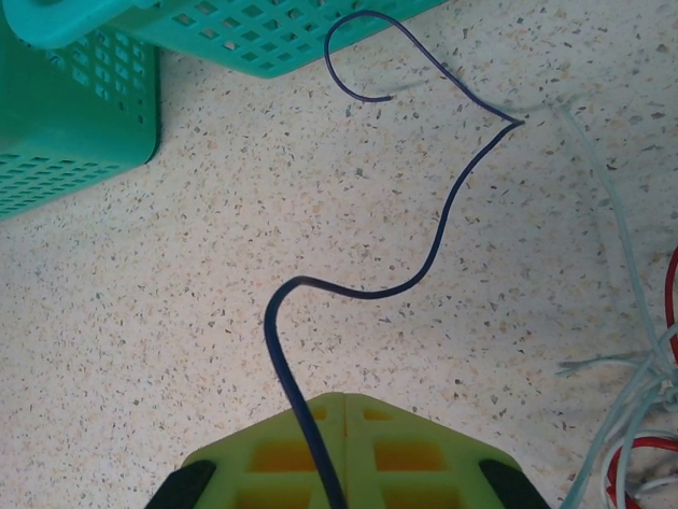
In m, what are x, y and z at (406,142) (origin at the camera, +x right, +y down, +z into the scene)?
(0.030, -0.049, 0.187)

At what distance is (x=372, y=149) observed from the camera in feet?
0.64

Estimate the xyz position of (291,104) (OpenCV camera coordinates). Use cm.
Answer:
(-2.5, -7.7, 21.8)

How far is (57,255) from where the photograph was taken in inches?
11.51

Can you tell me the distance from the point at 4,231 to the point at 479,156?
356mm

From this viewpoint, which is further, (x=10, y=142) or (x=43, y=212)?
(x=43, y=212)

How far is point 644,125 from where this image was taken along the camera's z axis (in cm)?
14.7

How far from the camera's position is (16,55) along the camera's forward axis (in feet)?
0.53

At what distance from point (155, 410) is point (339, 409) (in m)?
0.19

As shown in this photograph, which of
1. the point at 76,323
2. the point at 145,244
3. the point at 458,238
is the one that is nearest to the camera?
the point at 458,238

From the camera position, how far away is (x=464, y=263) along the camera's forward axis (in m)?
0.17

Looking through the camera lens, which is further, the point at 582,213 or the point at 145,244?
the point at 145,244

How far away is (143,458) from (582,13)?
0.975 ft

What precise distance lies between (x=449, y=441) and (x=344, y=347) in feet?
0.39

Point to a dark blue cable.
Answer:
(443,216)

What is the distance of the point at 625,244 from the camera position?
0.475 ft

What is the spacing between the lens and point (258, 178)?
0.22 m

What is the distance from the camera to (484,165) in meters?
0.17
